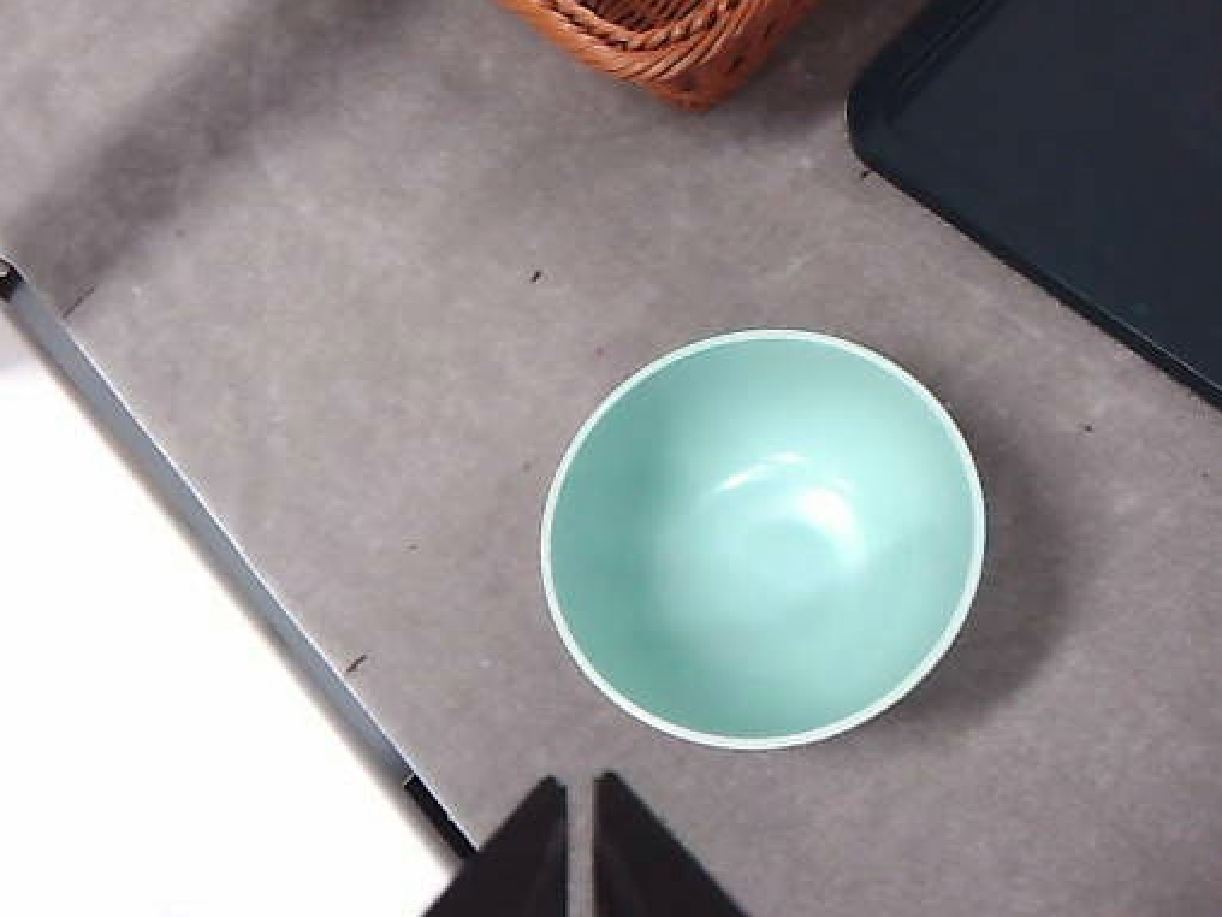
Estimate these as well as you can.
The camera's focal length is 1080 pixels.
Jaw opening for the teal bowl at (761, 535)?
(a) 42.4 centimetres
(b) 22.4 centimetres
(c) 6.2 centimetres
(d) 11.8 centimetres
d
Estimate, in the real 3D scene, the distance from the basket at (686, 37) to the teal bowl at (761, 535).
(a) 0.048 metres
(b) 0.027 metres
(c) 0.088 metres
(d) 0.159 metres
d
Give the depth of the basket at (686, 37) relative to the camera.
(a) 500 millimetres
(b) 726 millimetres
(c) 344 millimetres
c
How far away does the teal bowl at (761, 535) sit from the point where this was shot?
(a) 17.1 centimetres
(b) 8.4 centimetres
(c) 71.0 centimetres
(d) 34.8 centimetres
d
